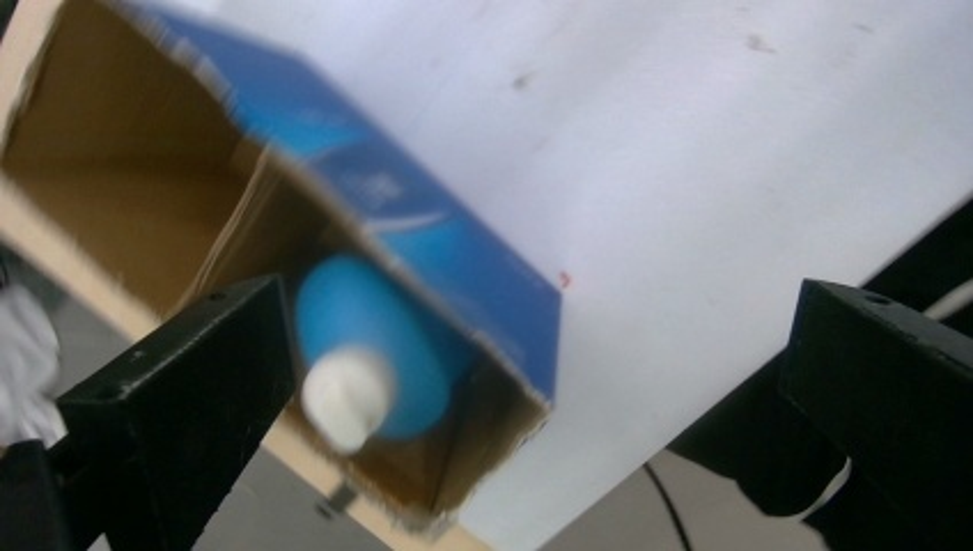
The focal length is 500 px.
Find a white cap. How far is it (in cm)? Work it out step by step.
Pixel: (349, 382)
Endpoints: (317, 426), (384, 359)
Size in pixels = sqrt((384 - 317)**2 + (426 - 359)**2) = 95 px
Actual size ~ 3.2 cm
Depth = focal length * actual size / size in pixels = 500 * 3.2 / 95 = 16.8 cm
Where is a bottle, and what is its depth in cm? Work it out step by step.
Pixel: (386, 357)
Endpoints: (312, 422), (412, 299)
Size in pixels = sqrt((412 - 312)**2 + (422 - 299)**2) = 159 px
Actual size ~ 6.2 cm
Depth = focal length * actual size / size in pixels = 500 * 6.2 / 159 = 19.5 cm
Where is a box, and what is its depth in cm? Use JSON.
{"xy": [200, 171], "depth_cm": 34.0}
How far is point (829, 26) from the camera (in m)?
0.293
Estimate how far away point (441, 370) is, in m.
0.211
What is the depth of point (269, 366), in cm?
9.0
